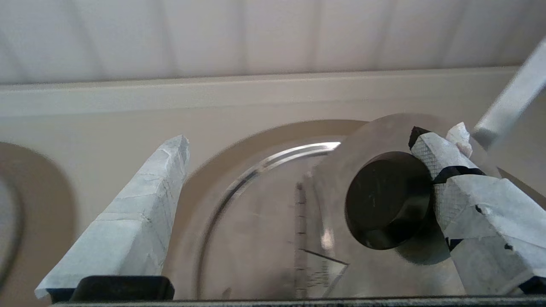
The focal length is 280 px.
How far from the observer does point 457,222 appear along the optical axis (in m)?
0.08

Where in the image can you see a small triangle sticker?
[320, 268]

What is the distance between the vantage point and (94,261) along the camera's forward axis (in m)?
0.06

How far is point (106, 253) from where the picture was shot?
0.07 meters

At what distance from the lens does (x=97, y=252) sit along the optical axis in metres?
0.07

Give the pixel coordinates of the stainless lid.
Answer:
[273,238]

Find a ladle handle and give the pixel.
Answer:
(509, 106)

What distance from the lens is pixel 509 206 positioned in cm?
7.4

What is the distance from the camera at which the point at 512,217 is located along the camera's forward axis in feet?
0.23
